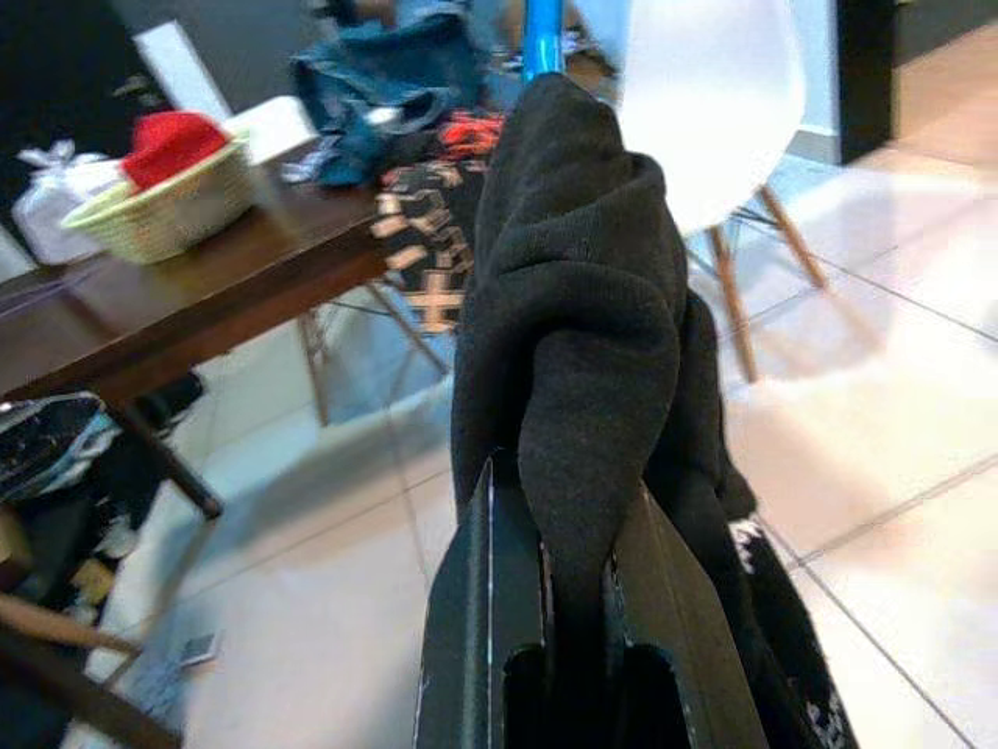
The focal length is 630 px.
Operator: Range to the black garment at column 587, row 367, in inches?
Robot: about 3.4 in
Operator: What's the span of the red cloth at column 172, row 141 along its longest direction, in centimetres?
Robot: about 12.9 cm
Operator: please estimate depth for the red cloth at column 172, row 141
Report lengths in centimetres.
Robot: about 83.7 cm
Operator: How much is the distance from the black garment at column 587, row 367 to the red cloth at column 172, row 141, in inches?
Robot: about 36.5 in
